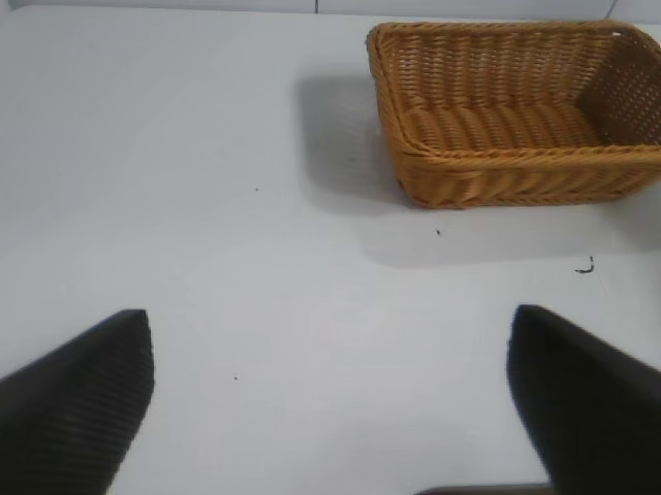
Q1. Which object, the spot at [213, 383] or the spot at [452, 65], has more distance to the camera? Format: JSON
A1. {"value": "spot at [452, 65]"}

Q2. Estimate depth: the spot at [527, 104]. [mm] Format: JSON
A2. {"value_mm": 536}

Q3. How far does the camera sit from the spot at [349, 452] in mm? Format: JSON
A3. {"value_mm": 329}

Q4. How much further away from here is the spot at [152, 62] than the spot at [387, 40] in mm? Format: JSON
A4. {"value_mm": 75}

